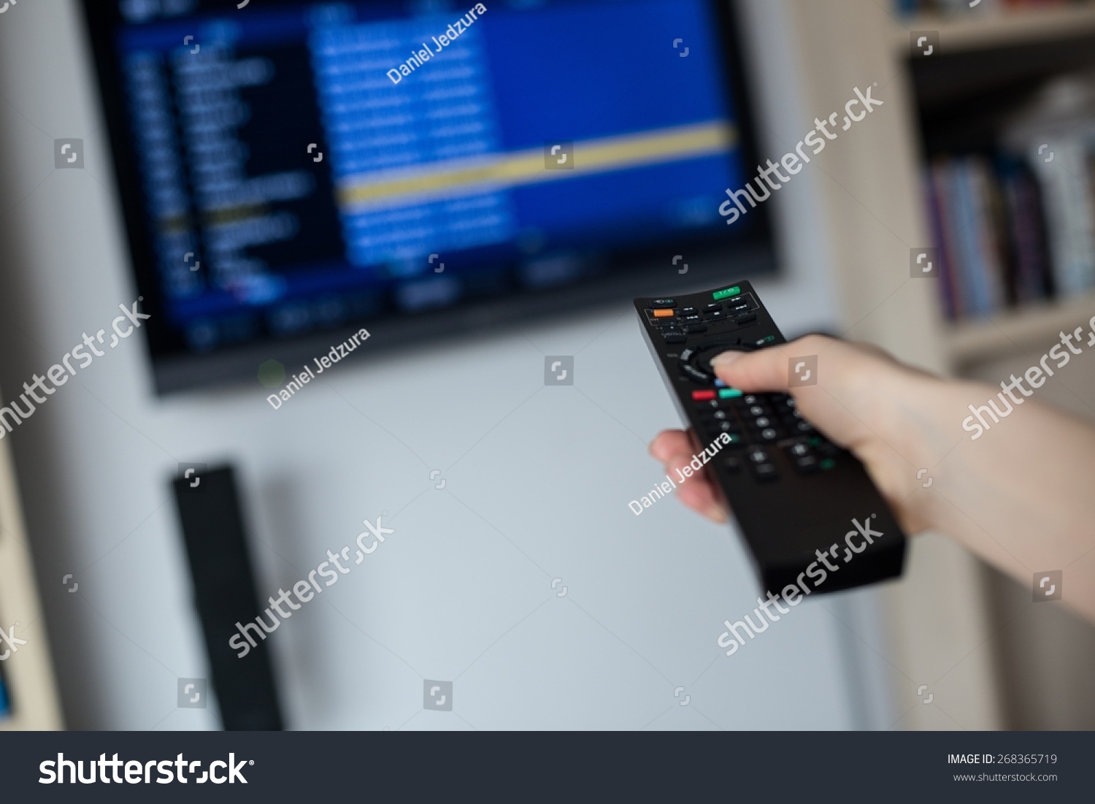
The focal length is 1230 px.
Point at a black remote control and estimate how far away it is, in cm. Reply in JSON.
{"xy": [771, 453], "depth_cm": 46.9}
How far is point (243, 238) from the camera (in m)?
0.635
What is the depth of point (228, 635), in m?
0.594
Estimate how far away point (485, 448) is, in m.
0.688
